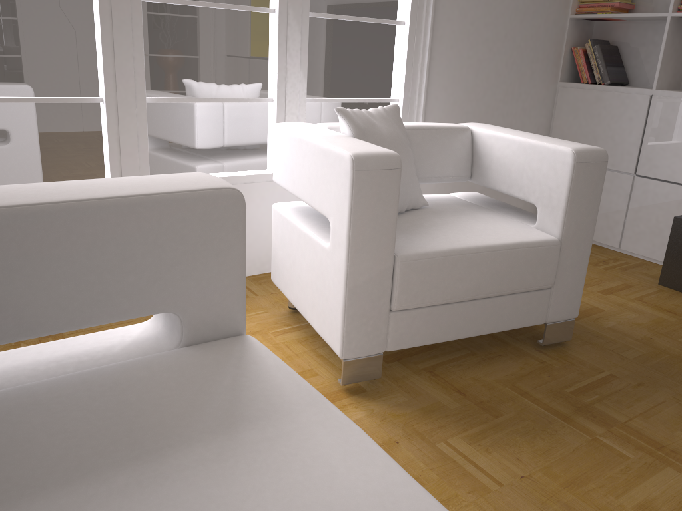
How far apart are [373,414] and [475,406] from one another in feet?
1.20

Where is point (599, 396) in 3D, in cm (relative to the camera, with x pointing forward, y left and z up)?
(213, -93, -55)

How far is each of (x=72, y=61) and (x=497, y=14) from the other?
2405 millimetres

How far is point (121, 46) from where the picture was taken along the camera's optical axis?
241 centimetres

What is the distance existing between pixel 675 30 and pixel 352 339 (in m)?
2.85

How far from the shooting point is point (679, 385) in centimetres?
223

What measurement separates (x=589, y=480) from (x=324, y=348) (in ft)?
3.47

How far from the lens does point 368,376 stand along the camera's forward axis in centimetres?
209

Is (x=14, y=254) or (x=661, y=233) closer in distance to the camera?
(x=14, y=254)

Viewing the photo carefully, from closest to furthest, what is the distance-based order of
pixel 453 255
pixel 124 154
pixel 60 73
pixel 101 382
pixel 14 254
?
pixel 14 254
pixel 101 382
pixel 453 255
pixel 60 73
pixel 124 154

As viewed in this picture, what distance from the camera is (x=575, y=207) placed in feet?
7.38

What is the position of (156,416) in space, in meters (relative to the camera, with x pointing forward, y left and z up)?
(1.01, 0.31, -0.30)

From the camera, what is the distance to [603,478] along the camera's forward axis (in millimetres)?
1703

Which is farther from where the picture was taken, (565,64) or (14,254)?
(565,64)

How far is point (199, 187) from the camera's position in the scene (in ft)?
3.96

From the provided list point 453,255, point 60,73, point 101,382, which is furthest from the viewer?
point 60,73

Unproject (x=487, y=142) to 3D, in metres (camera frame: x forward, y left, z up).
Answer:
(2.62, -0.65, 0.45)

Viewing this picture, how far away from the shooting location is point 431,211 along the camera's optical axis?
2.51 m

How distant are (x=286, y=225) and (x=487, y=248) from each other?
811 millimetres

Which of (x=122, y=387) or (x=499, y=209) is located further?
(x=499, y=209)

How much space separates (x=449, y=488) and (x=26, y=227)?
1258mm

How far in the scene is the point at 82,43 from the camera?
2.37 metres

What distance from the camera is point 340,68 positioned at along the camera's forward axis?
3076 millimetres
